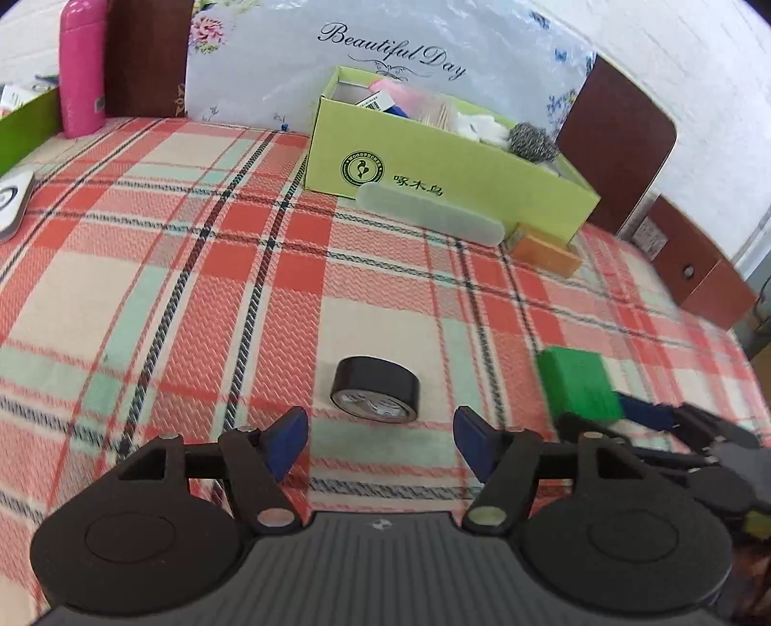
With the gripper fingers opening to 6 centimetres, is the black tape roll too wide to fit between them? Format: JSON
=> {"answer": false}
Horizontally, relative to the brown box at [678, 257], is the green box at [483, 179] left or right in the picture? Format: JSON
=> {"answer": "left"}
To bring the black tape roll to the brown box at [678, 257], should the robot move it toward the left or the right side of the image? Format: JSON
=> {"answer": "right"}
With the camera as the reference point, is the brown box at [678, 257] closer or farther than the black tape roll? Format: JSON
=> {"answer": "farther"}
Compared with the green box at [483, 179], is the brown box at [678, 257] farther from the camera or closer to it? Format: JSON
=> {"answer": "farther"}
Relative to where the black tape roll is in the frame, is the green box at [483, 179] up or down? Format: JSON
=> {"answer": "up"}
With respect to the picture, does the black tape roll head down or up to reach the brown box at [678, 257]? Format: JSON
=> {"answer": "up"}
